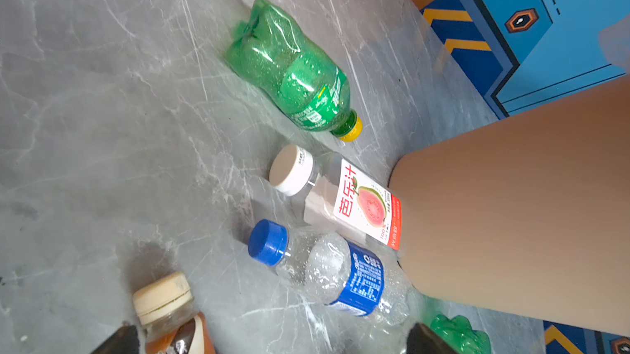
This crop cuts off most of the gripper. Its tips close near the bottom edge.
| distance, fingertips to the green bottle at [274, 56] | 18.6 cm |
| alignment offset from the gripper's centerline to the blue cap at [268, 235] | left 0.2 cm / down 3.6 cm |
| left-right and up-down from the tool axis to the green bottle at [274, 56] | right 0.3 cm / up 7.2 cm |
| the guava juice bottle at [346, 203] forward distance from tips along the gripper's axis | 14.7 cm |
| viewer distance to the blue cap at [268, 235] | 20.4 cm |
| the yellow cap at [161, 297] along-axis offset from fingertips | 5.6 cm |
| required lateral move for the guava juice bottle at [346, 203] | right |
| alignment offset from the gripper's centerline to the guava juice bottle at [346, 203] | right 6.5 cm / down 3.6 cm |
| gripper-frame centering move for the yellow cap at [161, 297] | left 6.4 cm / down 4.1 cm |
